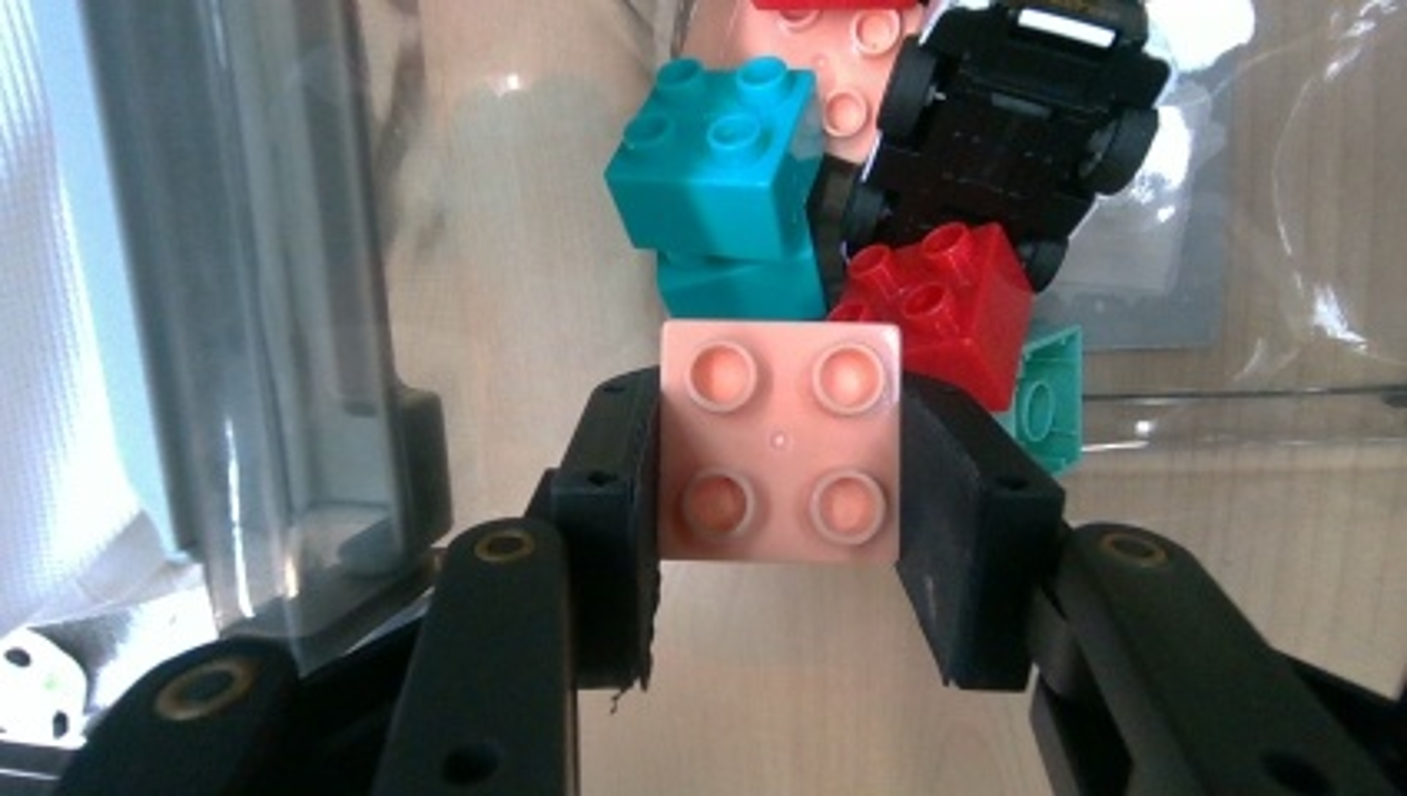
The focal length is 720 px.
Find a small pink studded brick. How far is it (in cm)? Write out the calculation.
Position in the image: (778, 389)
Edges: (777, 558), (782, 322)
Span in pixels = √((782 - 777)² + (558 - 322)²) = 236 px
Actual span ≈ 3.3 cm
Distance = focal length · actual span / span in pixels = 720 · 3.3 / 236 = 10.1 cm
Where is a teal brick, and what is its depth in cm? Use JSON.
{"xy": [711, 174], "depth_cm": 12.2}
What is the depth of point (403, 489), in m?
0.08
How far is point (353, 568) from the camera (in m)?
0.07
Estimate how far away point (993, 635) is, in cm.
7.7
